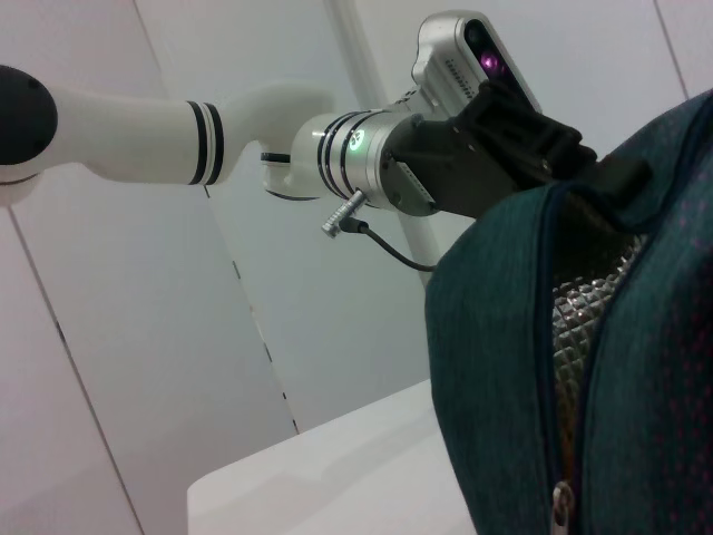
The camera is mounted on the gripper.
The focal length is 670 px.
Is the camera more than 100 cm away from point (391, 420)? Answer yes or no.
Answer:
no
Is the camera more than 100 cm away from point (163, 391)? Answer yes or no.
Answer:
yes
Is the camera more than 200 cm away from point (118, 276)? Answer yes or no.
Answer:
no
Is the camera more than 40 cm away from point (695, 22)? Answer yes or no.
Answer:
yes
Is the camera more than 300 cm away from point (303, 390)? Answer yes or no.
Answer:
no
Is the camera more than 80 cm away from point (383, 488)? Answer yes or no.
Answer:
no
